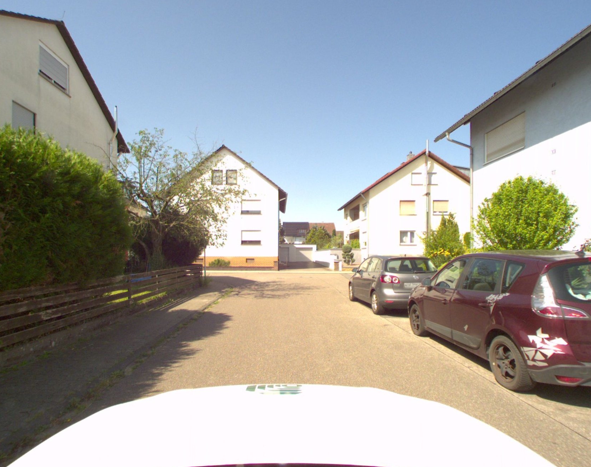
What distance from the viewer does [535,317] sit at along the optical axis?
3.81 meters

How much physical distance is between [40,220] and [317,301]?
794cm

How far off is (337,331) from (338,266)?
2350cm

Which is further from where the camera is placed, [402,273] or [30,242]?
[402,273]

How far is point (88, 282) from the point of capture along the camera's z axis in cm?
632

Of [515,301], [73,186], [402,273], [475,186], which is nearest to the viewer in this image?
[515,301]

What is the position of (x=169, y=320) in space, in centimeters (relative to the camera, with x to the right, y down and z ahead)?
(-301, 204, 785)

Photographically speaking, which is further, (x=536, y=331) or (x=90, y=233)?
(x=90, y=233)

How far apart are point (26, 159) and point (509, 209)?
968 centimetres

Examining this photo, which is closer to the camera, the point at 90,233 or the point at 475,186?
the point at 90,233

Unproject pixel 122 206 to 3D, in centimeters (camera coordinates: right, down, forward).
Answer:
(-366, -55, 702)

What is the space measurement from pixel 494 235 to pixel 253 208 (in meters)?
24.7

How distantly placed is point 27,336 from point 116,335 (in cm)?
158

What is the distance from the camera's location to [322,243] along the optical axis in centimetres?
5028

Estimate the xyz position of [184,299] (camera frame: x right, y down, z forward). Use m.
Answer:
(-3.88, 2.26, 11.50)

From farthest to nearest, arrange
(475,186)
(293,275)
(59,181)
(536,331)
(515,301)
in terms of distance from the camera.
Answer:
(293,275) → (475,186) → (59,181) → (515,301) → (536,331)

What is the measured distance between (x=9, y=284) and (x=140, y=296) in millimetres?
5861

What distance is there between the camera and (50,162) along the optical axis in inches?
192

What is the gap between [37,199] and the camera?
4.73 meters

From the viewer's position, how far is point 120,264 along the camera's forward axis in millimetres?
7314

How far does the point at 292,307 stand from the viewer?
31.8ft

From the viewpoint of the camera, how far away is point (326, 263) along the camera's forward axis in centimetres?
3858

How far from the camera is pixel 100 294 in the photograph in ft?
22.7
